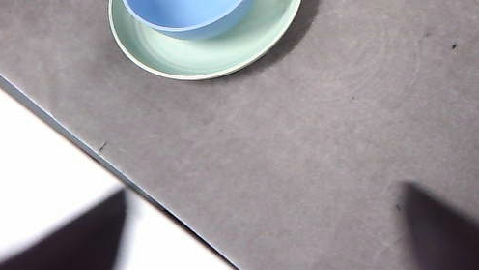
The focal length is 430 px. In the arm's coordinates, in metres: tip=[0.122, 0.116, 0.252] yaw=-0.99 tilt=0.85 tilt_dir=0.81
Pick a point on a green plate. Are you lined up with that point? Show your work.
Green plate: at (183, 59)
Where the gripper would land, going straight down: (341, 265)
Offset right in the picture ≈ -0.138 m
Offset up in the picture ≈ 0.185 m
Picture right, in the arm's axes = (cos(yaw), sin(yaw)) = (cos(-0.99), sin(-0.99)) = (0.549, -0.836)
Picture up, in the arm's axes = (-sin(yaw), cos(yaw)) = (0.836, 0.549)
Move = offset right × picture right + offset up × picture up = -0.138 × (0.549, -0.836) + 0.185 × (0.836, 0.549) = (0.079, 0.217) m
Goal = tip + move = (0.122, 0.116) + (0.079, 0.217) = (0.201, 0.333) m
Distance to move = √(0.079² + 0.217²) = 0.231 m
Lined up (within 0.02 m)? 0.231 ≥ 0.02, so no
